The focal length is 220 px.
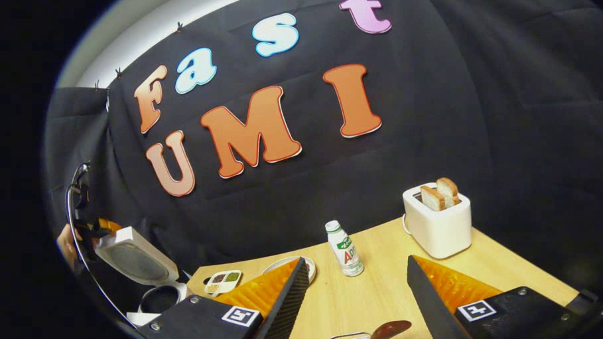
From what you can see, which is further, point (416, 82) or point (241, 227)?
point (241, 227)

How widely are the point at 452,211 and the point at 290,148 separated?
608 mm

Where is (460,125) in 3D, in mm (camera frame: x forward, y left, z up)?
(709, -662, 221)

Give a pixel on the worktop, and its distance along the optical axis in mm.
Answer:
(384, 282), 445 mm

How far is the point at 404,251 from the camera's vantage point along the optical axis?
21.12 inches

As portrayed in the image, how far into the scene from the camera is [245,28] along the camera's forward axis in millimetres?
737

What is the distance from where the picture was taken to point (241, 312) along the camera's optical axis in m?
0.074

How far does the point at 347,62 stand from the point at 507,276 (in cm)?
94.1

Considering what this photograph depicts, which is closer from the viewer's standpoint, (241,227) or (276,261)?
(276,261)

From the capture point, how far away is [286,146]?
2.673ft

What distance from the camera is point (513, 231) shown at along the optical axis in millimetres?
569

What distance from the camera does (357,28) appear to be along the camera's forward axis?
2.297 feet

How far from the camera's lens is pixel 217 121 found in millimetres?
819

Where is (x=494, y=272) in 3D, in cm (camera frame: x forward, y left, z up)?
(26.9, -40.1, -27.3)

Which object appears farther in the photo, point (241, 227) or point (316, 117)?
point (241, 227)

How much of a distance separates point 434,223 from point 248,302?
451mm

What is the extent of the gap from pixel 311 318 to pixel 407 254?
1.112 ft

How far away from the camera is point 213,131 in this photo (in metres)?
0.830
